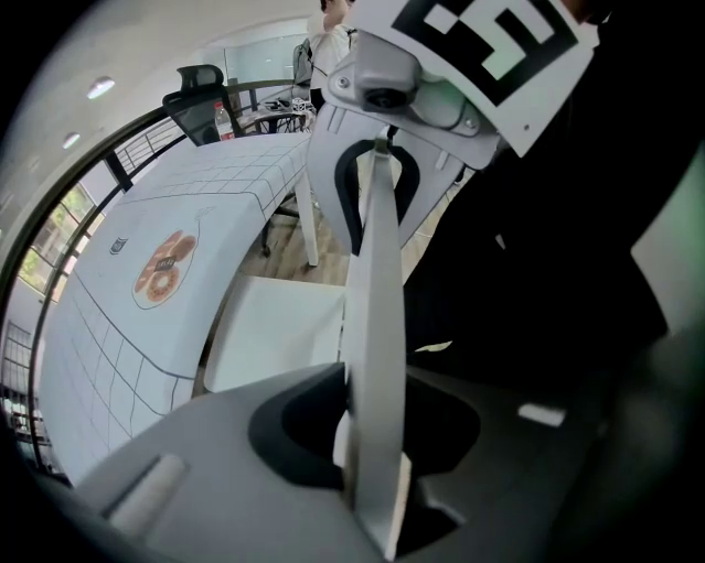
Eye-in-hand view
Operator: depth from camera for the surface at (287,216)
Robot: 1.253 meters or so.
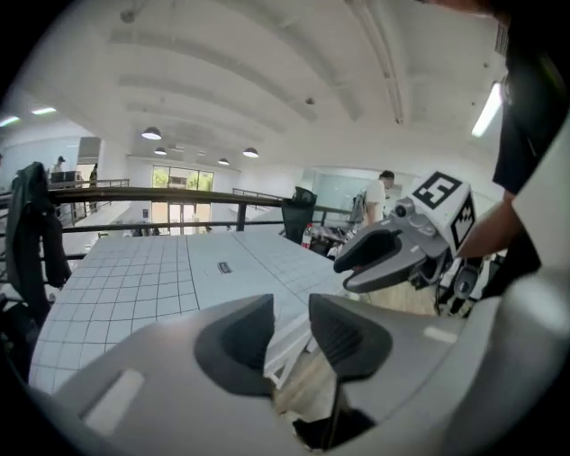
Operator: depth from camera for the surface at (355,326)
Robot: 0.054 meters or so.
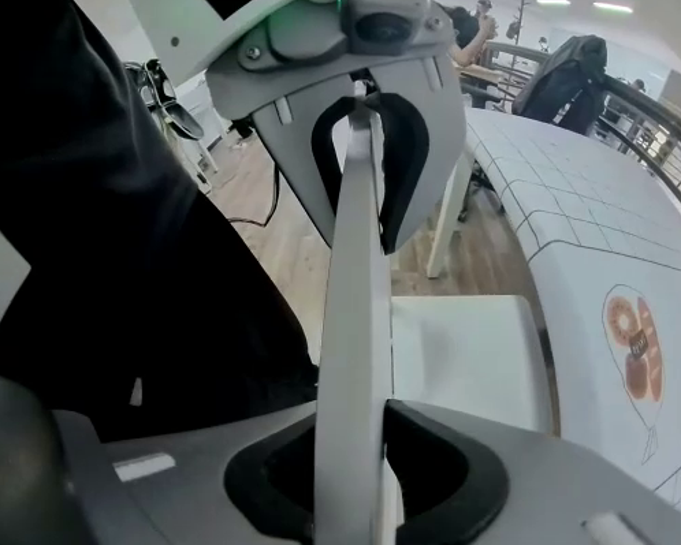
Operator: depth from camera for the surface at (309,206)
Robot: 0.114 meters or so.
